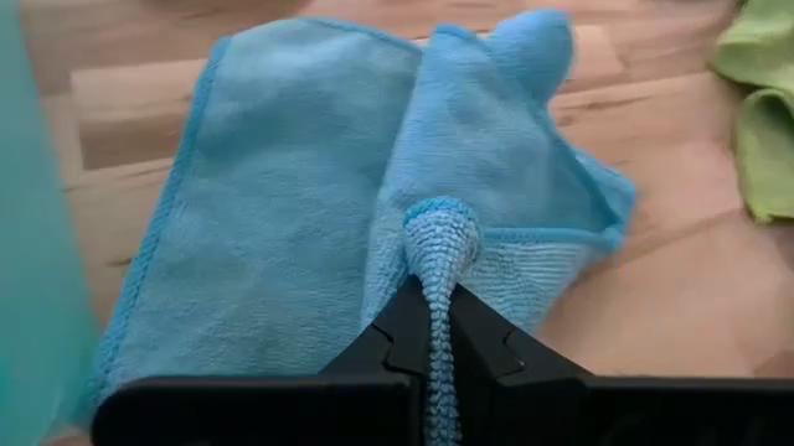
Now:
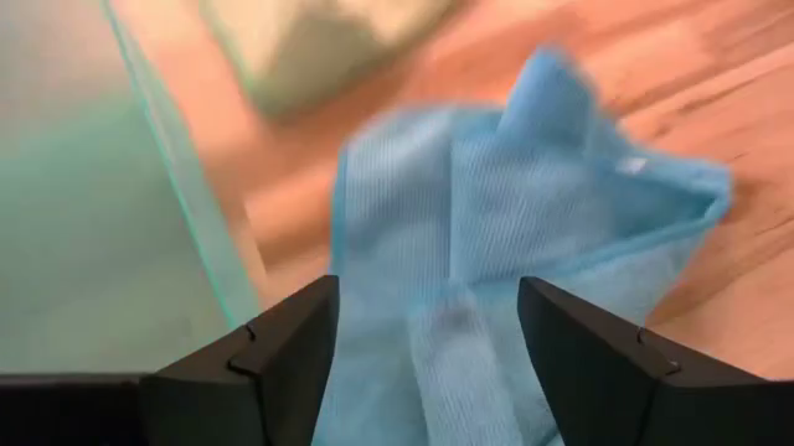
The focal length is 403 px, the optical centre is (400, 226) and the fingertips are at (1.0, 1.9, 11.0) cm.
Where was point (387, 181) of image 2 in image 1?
[272, 88]
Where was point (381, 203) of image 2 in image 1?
[256, 113]
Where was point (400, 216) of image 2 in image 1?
[276, 133]
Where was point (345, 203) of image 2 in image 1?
[209, 99]
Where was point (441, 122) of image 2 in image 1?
[349, 44]
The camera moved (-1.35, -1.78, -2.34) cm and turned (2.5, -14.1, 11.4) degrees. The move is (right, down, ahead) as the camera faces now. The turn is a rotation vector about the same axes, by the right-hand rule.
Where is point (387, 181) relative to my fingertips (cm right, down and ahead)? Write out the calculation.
Same point in image 1: (272, 88)
Lens distortion: small
With the camera's turn undone = (272, 88) rotated by (-2.5, 14.1, -11.4) degrees = (354, 131)
Shift in y = 131 - 181 = -50 px
Pixels from centre = 131 - 226 = -95 px
Depth = (focal length * move down - pixels from centre * move ahead) / shift = (403 * (-1.78) - (-95) * (-2.34)) / (-50) = (-717.34 - 222.3) / (-50) = -939.64 / (-50) = 18.8 cm
Right of the camera = (x - centre x) * depth / focal length = (387 - 400) * 18.8 / 403 = -0.6 cm
Down from the camera = (y - centre y) * depth / focal length = (181 - 226) * 18.8 / 403 = -2.1 cm
From the fingertips = (right, down, depth) - fingertips = (-0.6, -2.1, 18.8) - (1.0, 1.9, 11.0) = (-1.6, -4.0, 7.8) cm
Would closing now pinch that exact spot? no
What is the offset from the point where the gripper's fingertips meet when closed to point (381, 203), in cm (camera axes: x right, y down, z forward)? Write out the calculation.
Same point in image 1: (256, 113)
Lens distortion: small
With the camera's turn undone = (256, 113) rotated by (-2.5, 14.1, -11.4) degrees = (345, 157)
Shift in y = 157 - 203 = -46 px
Pixels from centre = 157 - 226 = -69 px
Depth = (focal length * move down - pixels from centre * move ahead) / shift = (403 * (-1.78) - (-69) * (-2.34)) / (-46) = (-717.34 - 161.46) / (-46) = -878.8 / (-46) = 19.1 cm
Right of the camera = (x - centre x) * depth / focal length = (381 - 400) * 19.1 / 403 = -0.9 cm
Down from the camera = (y - centre y) * depth / focal length = (203 - 226) * 19.1 / 403 = -1.1 cm
From the fingertips = (right, down, depth) - fingertips = (-0.9, -1.1, 19.1) - (1.0, 1.9, 11.0) = (-1.9, -3.0, 8.1) cm
Would closing now pinch that exact spot? no
